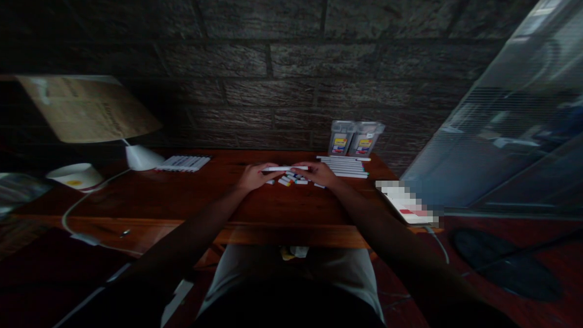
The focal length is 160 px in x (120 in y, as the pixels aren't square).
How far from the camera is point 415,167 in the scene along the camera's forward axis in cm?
126.1

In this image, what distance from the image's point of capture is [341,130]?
1.661 feet

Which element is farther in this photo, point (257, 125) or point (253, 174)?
point (257, 125)

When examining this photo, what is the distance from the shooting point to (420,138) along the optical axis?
590 mm

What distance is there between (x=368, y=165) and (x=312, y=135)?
9.78 inches

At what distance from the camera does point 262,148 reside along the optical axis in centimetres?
66.4

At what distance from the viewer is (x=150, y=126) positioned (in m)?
0.42

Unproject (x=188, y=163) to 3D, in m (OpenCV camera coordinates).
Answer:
(-0.350, -0.004, 0.534)

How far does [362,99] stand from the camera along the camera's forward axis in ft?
1.63

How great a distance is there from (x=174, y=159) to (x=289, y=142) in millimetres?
422

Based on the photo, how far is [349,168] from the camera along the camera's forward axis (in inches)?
19.87

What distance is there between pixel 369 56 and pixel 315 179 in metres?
0.47

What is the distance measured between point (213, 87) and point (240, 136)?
0.23m

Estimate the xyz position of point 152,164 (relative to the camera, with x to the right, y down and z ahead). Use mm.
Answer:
(-459, 3, 521)

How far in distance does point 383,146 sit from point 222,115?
2.110ft

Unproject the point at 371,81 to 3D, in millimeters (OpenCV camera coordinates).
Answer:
(239, -331, 455)

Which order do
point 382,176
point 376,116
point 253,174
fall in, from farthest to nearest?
point 376,116, point 382,176, point 253,174

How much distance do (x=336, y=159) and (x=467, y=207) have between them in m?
1.22

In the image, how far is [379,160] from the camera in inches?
22.61

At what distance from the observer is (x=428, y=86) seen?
0.46 m

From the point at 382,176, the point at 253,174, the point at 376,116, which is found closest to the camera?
the point at 253,174
